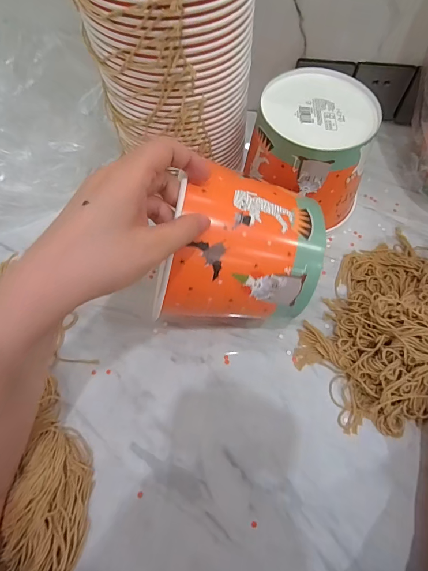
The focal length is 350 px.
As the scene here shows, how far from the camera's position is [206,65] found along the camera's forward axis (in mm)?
308

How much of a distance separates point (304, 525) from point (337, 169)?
0.34 m

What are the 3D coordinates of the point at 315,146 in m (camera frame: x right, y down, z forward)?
(0.104, -0.143, 0.336)

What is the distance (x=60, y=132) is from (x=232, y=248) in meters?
0.31

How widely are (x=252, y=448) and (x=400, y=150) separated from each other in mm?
475

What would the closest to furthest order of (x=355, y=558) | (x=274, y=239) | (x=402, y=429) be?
(x=274, y=239), (x=355, y=558), (x=402, y=429)

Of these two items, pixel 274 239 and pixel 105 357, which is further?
pixel 105 357

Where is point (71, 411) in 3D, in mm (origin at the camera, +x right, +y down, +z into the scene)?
(-143, 126, 378)

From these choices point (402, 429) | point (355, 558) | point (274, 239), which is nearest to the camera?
point (274, 239)

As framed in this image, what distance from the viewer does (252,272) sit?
0.29 metres

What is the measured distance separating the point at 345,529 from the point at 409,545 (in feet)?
0.19

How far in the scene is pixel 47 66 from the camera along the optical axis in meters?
0.41

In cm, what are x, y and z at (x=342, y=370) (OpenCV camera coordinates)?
(14.1, 9.1, 37.9)

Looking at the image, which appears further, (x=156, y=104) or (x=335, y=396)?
(x=335, y=396)

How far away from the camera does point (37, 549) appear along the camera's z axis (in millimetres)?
313

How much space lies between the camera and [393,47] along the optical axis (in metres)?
0.43

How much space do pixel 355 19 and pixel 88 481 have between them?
60.4cm

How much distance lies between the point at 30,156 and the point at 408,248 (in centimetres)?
50.3

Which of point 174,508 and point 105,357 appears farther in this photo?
point 105,357

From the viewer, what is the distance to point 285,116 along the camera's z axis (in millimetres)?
357

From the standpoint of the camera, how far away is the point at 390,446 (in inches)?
13.90

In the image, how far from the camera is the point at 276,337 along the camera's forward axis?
0.40 metres

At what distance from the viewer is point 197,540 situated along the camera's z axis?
0.33 meters
